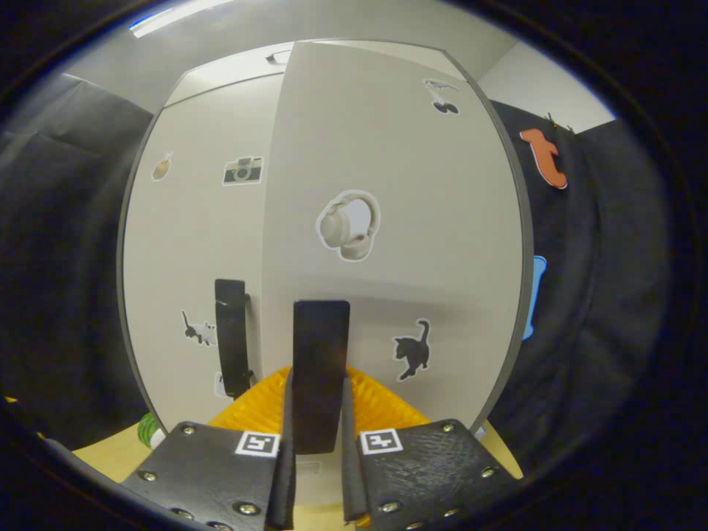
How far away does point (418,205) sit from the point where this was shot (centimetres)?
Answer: About 17.4cm from the camera.
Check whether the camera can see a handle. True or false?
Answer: true
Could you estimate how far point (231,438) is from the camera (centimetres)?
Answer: Close to 5.1cm.
